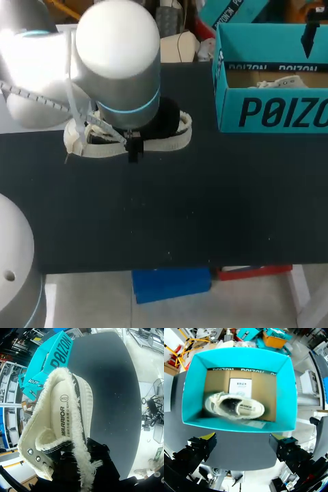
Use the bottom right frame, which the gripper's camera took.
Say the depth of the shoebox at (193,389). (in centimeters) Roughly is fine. 24 centimeters.
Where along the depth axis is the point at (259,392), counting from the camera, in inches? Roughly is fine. 14 inches.
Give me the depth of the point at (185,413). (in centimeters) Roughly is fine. 20 centimeters.
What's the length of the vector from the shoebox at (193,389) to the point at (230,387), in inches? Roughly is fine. 7 inches.
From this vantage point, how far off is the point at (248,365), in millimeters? 290 millimeters.
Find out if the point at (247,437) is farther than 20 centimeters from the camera Yes.
